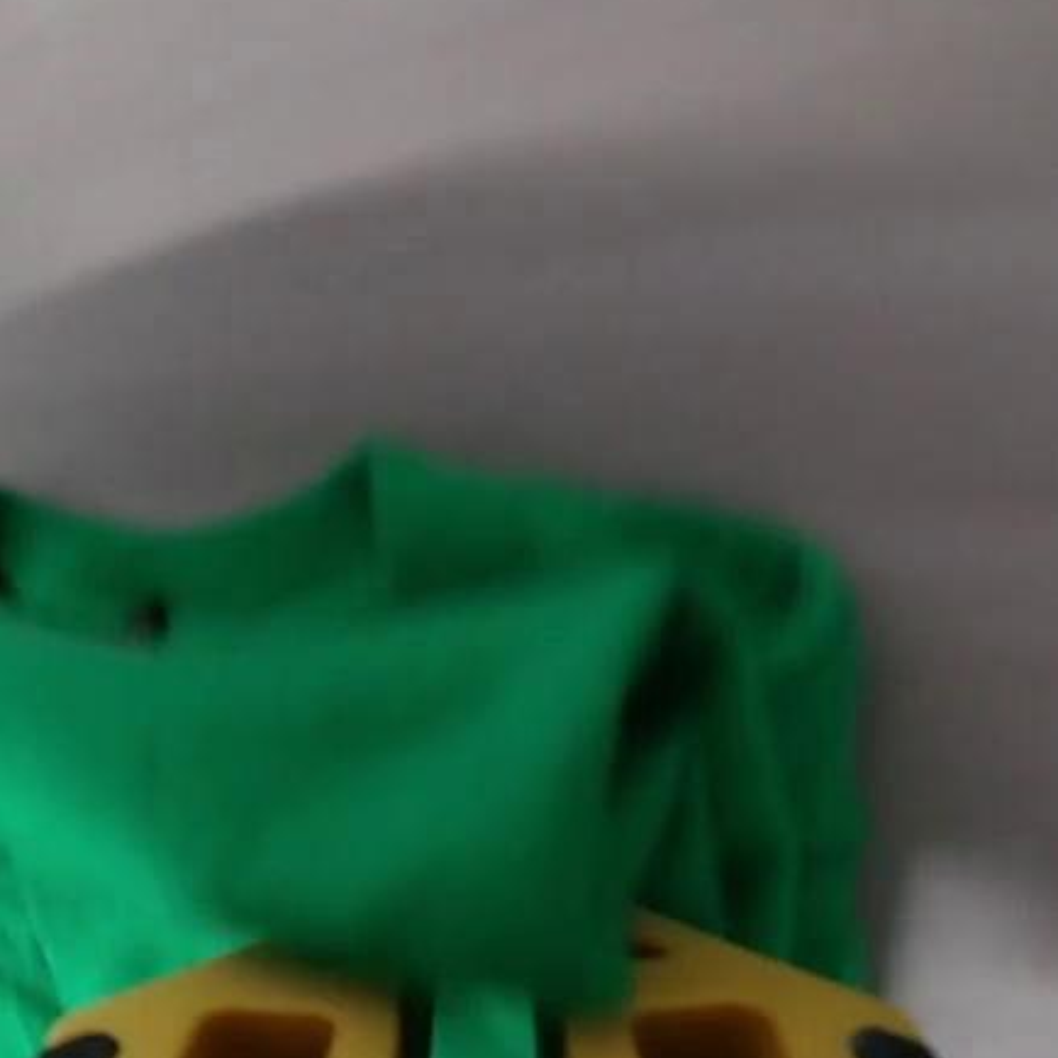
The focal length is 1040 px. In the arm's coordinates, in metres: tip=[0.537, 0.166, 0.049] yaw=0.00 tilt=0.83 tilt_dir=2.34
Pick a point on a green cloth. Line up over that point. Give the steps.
Green cloth: pixel (413, 717)
Spot straight below the gripper: (680, 845)
Error right in the image ≈ -0.005 m
Error up in the image ≈ 0.022 m
Image right, in the arm's axes = (cos(yaw), sin(yaw)) = (cos(0.00), sin(0.00)) = (1.000, 0.000)
Image up, in the arm's axes = (-sin(yaw), cos(yaw)) = (0.000, 1.000)
Move = error right × image right + error up × image up = -0.005 × (1.000, 0.000) + 0.022 × (0.000, 1.000) = (-0.005, 0.022) m
Goal = tip + move = (0.537, 0.166) + (-0.005, 0.022) = (0.532, 0.188) m
Distance to move = √((-0.005)² + 0.022²) = 0.023 m
Lined up already (within 0.02 m)? 0.023 ≥ 0.02, so no
